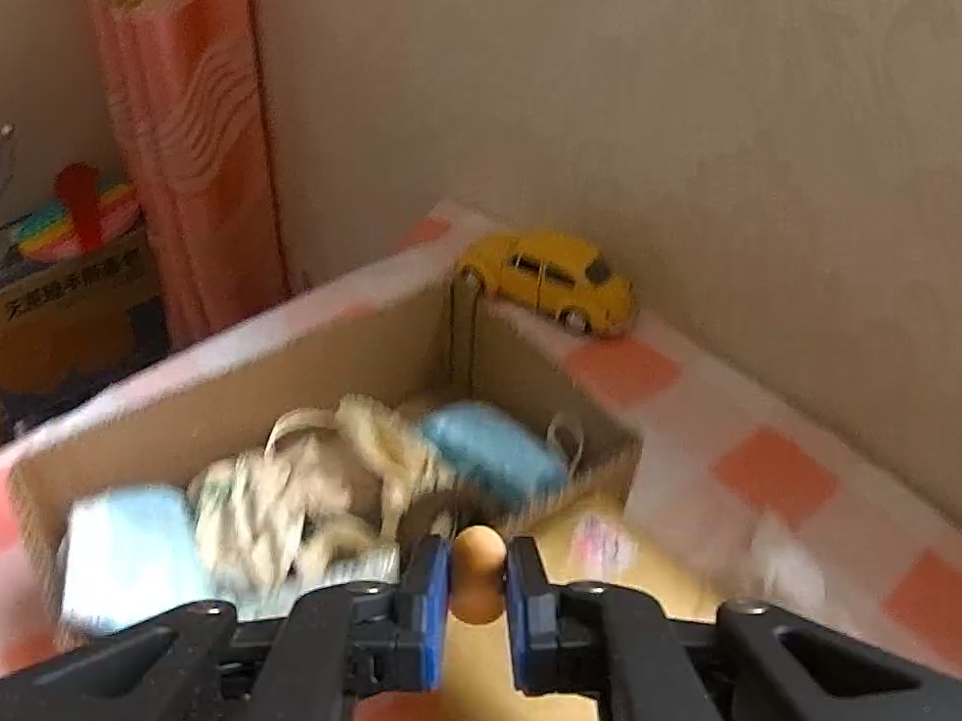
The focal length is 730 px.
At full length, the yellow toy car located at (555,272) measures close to 110mm.
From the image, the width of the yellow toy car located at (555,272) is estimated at 51mm.
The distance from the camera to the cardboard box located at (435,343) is 369mm.
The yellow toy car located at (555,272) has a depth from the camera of 430mm.
